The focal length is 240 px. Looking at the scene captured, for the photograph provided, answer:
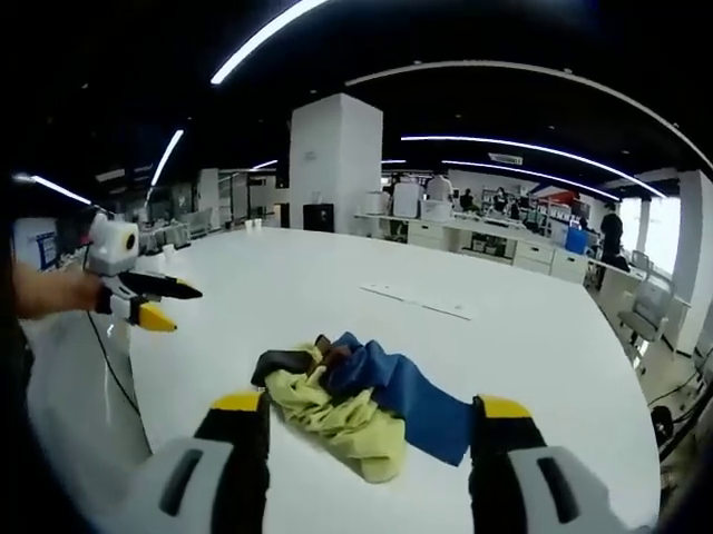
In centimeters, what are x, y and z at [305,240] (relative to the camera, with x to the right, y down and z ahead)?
(-32.6, -25.0, 121.3)

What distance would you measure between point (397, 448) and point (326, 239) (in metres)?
1.146

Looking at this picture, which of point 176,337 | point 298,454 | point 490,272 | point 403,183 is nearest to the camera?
point 298,454

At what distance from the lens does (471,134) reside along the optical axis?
11.320 feet

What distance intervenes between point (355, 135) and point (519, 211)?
4.095m

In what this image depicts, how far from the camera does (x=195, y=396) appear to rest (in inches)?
9.49

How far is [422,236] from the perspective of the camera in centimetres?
232.4

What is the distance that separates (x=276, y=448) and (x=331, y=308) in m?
0.343

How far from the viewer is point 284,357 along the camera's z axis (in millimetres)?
290

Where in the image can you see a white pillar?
(332, 161)

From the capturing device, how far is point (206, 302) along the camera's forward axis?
516mm

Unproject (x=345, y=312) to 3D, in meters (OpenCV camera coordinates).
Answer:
(-0.044, 0.054, 0.504)

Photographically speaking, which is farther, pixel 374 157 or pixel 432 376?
pixel 374 157

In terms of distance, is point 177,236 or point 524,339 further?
point 177,236

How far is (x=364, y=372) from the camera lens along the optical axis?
0.245 m

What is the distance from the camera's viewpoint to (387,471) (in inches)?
6.75

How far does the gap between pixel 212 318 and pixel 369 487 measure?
46.4 centimetres

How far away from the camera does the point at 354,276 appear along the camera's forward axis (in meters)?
0.705
